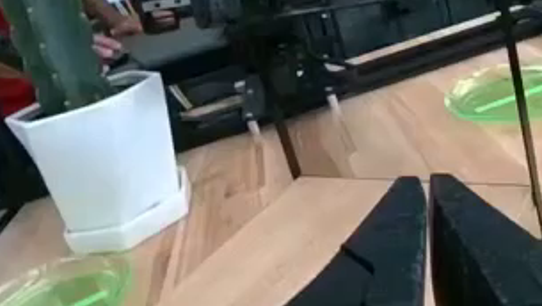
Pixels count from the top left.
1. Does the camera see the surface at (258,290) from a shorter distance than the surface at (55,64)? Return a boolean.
True
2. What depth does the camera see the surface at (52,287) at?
Roughly 56.4 cm.
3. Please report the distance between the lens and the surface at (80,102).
Somewhere near 56.6 cm.
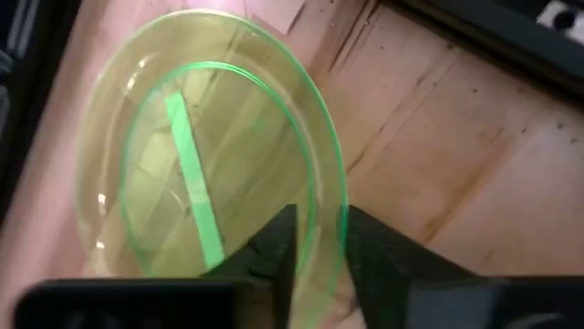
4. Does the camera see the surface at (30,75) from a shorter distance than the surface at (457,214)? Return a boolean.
False
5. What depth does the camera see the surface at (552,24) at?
Roughly 7.0 cm.
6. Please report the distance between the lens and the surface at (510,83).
Somewhere near 8.2 cm.
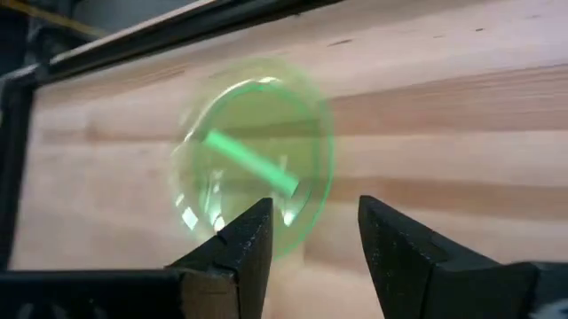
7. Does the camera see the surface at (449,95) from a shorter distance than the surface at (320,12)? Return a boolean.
True
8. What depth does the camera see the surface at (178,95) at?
Roughly 28.3 cm.
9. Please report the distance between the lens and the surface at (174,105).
Somewhere near 28.6 cm.
